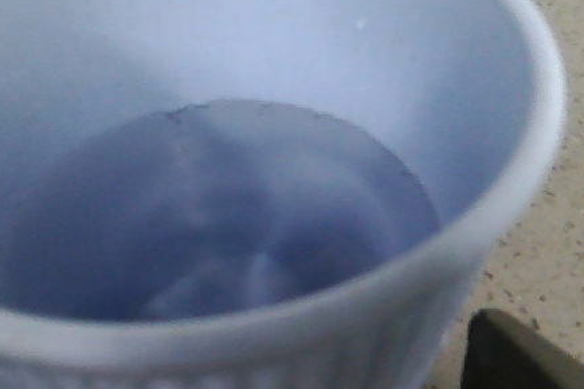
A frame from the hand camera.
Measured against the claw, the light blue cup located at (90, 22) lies left.
